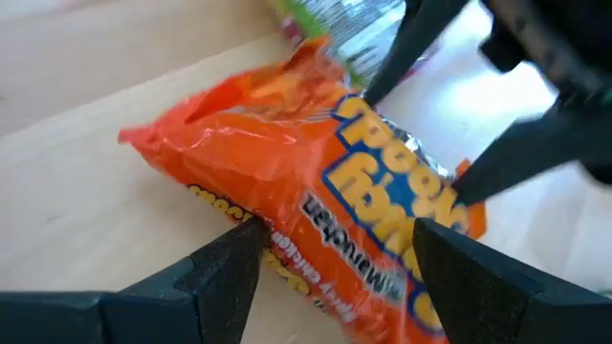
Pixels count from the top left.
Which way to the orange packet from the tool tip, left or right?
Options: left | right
left
